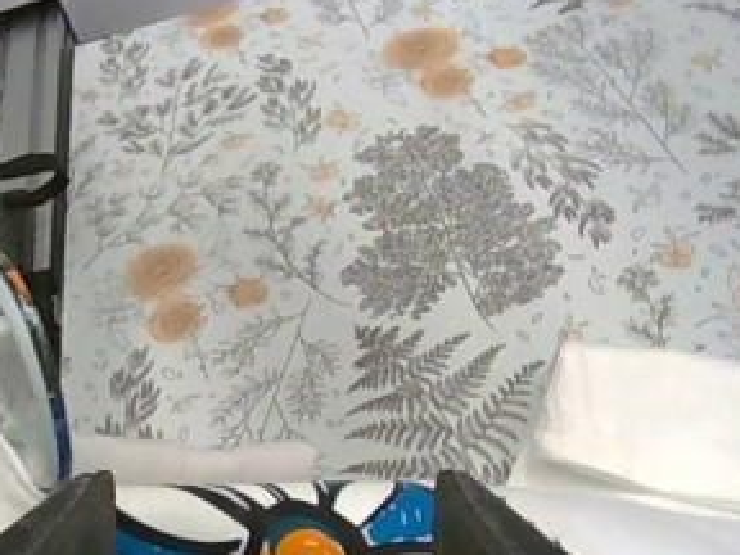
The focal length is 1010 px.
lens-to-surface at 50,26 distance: 29.3 in
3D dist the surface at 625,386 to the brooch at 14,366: 11.5 in
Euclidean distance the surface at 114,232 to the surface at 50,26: 10.2 in
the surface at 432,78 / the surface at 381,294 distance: 6.9 in
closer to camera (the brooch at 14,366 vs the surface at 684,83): the brooch at 14,366
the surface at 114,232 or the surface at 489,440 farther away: the surface at 114,232
